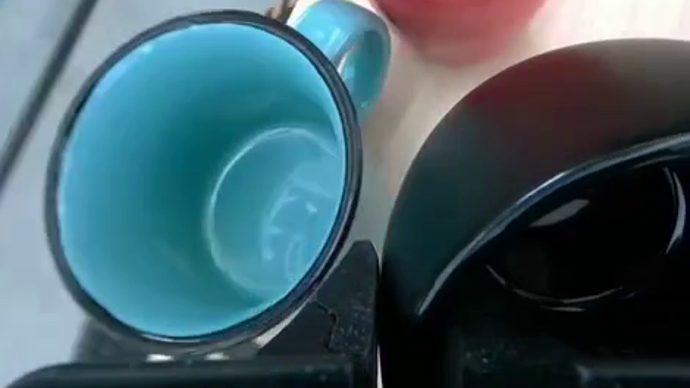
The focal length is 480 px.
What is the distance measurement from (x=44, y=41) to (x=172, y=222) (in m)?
1.47

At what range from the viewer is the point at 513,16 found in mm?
201

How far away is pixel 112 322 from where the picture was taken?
6.04 inches

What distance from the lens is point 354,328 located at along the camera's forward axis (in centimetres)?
6.7

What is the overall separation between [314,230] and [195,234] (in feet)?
0.17

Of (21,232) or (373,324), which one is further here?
(21,232)

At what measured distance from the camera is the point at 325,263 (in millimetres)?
149

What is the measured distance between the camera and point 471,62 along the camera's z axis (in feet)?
0.79

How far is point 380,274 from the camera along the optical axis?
0.298 feet

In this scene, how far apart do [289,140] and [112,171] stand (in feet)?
0.24

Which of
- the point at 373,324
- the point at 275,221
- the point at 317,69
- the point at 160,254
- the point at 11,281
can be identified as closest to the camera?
the point at 373,324

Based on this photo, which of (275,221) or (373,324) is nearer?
(373,324)

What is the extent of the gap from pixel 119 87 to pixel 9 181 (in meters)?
1.42

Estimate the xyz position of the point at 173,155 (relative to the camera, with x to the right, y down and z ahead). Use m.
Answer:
(-0.070, -0.016, 0.194)

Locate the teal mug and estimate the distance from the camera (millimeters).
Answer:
[209,207], 212 millimeters

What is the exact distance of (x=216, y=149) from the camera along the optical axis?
207 mm

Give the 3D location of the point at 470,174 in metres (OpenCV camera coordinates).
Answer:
(0.022, -0.003, 0.083)

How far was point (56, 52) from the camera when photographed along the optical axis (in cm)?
133.7
